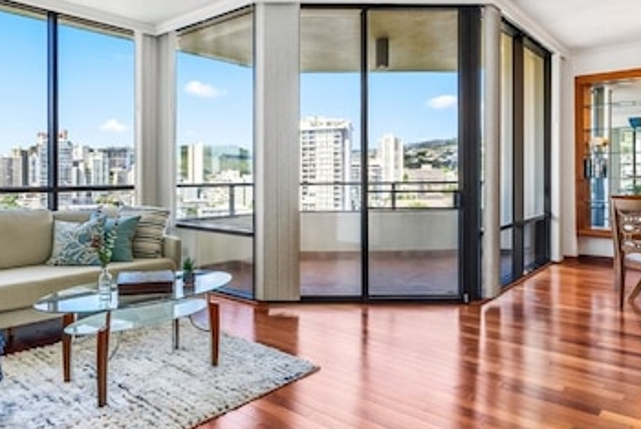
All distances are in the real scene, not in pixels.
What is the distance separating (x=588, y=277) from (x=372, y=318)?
3111 mm

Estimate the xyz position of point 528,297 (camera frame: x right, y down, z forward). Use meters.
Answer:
(1.89, 0.75, 5.03)

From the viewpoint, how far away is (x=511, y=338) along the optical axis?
150 inches

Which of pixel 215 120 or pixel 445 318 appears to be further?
pixel 215 120

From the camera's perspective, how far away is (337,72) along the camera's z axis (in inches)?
182

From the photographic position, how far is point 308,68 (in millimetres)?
4613

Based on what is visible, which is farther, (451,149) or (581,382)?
(451,149)

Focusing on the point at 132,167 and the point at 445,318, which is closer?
the point at 445,318

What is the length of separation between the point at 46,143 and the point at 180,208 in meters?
1.54

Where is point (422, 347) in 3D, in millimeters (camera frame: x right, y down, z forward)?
(647, 873, 3534)

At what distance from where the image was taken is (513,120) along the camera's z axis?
18.3 feet

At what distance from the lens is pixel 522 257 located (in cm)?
597

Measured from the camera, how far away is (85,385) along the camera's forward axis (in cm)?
265

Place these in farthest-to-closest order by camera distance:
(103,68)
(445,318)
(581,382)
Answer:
(103,68), (445,318), (581,382)

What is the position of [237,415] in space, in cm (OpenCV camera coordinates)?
(-43, 97, 248)

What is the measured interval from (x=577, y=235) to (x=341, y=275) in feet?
13.2

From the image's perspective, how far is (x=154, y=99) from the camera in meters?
5.45

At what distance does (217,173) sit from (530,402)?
347cm

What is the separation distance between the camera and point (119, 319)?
2694 millimetres

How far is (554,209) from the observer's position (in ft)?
23.2

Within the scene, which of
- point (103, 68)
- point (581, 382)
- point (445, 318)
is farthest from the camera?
point (103, 68)

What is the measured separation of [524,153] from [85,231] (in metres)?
4.81

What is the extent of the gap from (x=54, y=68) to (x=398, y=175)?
3.53 meters
